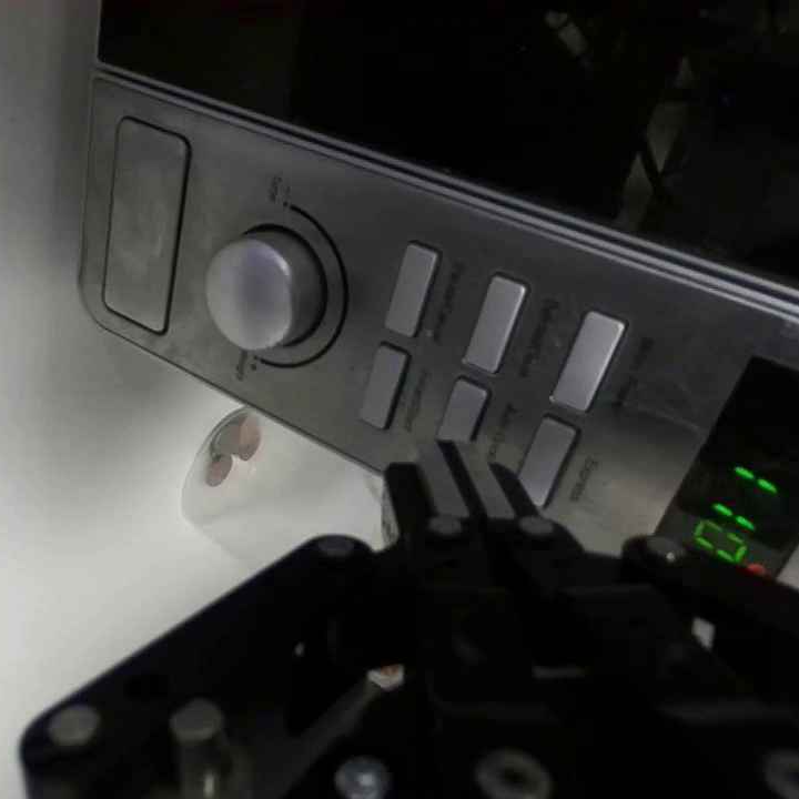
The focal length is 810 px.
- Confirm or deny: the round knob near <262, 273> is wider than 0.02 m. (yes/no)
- Yes.
